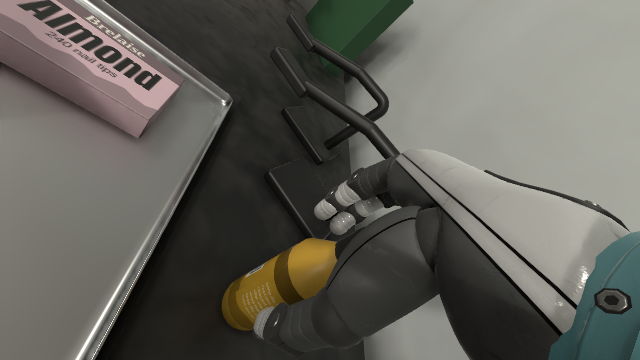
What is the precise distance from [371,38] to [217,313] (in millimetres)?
643

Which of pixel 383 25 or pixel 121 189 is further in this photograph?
pixel 383 25

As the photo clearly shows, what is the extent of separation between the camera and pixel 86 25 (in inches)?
7.96

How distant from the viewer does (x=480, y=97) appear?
1.265ft

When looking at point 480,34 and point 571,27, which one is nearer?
point 571,27

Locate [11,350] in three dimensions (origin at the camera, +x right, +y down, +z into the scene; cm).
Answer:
(-13.7, 7.6, 11.9)

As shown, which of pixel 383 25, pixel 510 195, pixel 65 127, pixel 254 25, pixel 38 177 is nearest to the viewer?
pixel 510 195

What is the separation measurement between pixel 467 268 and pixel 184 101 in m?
0.288

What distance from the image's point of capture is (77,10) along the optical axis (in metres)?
0.203

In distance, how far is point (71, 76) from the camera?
0.177m

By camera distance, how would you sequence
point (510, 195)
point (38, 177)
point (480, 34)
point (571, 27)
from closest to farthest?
point (510, 195)
point (38, 177)
point (571, 27)
point (480, 34)

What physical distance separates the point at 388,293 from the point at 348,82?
79.5 centimetres

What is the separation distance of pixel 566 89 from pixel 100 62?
0.446 meters

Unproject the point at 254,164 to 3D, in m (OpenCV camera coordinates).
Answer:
(-0.074, -0.018, 0.304)

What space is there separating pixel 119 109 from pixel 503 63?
0.468 meters

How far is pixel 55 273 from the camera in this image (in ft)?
0.465

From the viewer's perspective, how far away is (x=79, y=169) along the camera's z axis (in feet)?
0.572

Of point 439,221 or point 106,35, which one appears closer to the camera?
point 439,221

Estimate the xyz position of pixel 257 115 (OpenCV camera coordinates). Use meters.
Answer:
(-0.084, -0.086, 0.359)

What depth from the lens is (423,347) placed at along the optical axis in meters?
0.267

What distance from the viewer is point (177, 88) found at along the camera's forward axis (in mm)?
237

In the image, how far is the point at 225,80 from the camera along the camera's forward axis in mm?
348

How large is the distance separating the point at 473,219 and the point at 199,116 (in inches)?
10.79
